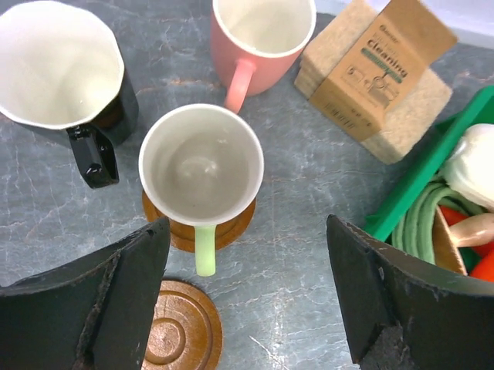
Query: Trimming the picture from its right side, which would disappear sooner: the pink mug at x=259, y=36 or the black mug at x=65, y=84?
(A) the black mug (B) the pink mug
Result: (B) the pink mug
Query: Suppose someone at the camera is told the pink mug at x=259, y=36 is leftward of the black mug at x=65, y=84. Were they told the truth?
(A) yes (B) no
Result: (B) no
